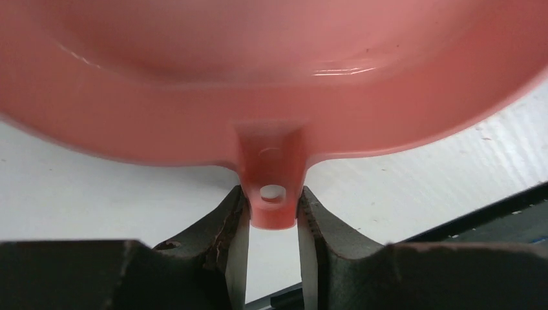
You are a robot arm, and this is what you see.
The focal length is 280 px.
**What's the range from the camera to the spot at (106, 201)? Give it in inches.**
5.9 in

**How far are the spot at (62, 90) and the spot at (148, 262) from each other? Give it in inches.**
3.4 in

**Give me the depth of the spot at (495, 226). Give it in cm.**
21.4 cm

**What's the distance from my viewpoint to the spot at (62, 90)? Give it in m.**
0.093 m

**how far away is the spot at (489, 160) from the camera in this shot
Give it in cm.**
15.0 cm

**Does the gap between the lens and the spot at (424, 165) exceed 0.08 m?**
Yep

